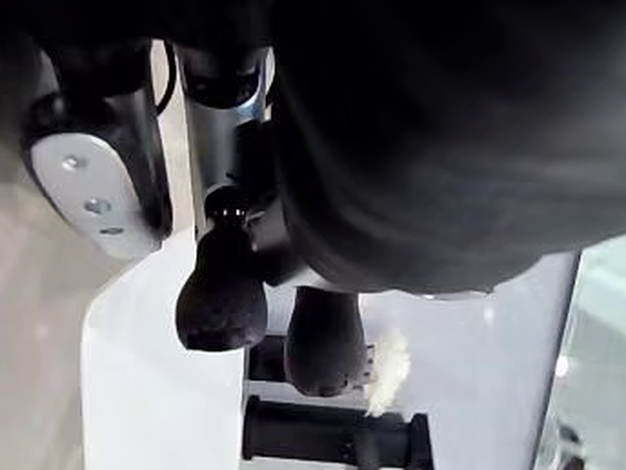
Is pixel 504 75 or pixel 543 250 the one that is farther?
pixel 543 250

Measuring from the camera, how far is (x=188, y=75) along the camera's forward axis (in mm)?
101

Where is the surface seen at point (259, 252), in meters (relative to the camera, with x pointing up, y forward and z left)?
(-0.004, 0.111, 0.011)

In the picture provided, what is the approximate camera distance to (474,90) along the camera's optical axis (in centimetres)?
5.1

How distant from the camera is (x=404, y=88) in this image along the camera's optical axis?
0.177ft

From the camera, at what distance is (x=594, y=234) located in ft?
0.229

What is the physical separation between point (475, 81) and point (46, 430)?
179mm

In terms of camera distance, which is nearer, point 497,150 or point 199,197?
point 497,150

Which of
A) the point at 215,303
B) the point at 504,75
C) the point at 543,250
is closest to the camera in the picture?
the point at 504,75

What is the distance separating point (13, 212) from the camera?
0.116 meters

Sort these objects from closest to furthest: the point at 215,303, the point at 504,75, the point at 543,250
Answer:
the point at 504,75 → the point at 543,250 → the point at 215,303

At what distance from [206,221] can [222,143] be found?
18 mm

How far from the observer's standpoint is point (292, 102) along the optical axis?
0.207ft

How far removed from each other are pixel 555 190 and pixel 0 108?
0.096 meters

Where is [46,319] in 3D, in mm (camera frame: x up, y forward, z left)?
(-21, 131, 65)

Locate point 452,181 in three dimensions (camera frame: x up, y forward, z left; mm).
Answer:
(5, 59, -15)

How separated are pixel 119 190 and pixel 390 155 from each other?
0.061m

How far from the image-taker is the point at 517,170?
2.28 inches

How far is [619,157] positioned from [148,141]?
2.86 inches

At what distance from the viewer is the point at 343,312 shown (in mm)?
118

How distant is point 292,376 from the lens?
12.1 cm

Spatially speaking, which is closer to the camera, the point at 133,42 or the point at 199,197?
the point at 133,42

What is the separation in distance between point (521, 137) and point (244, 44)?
1.78 inches
